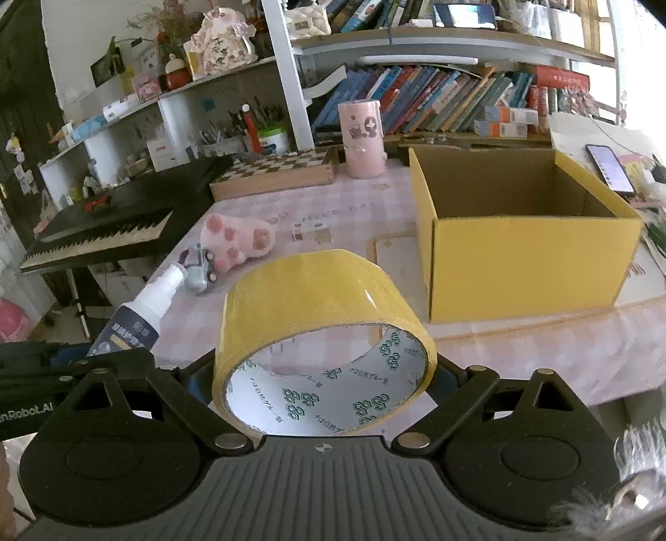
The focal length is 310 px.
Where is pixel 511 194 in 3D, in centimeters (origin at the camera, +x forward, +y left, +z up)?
(39.0, -28.3, 12.3)

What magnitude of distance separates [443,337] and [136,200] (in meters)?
0.849

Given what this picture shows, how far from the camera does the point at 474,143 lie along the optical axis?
2.243 ft

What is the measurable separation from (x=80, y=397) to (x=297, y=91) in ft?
2.481

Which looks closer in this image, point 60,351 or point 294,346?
point 60,351

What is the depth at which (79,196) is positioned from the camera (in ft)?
3.313

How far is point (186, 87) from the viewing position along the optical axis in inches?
27.97

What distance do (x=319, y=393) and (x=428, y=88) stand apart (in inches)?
31.94

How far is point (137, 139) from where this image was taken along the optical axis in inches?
41.03

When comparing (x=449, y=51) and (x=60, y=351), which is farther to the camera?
(x=449, y=51)

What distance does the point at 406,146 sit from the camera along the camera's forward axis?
62.1 cm

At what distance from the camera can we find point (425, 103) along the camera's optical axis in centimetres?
69.7

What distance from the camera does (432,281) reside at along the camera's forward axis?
0.266m

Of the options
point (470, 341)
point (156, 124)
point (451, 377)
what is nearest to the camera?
point (451, 377)

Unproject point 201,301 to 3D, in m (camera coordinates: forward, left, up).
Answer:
(0.399, 0.164, -0.033)

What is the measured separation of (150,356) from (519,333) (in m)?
0.315

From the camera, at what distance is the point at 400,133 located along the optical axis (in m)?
0.758

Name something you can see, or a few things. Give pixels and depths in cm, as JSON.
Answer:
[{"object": "open yellow cardboard box", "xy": [529, 261], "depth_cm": 23.1}]
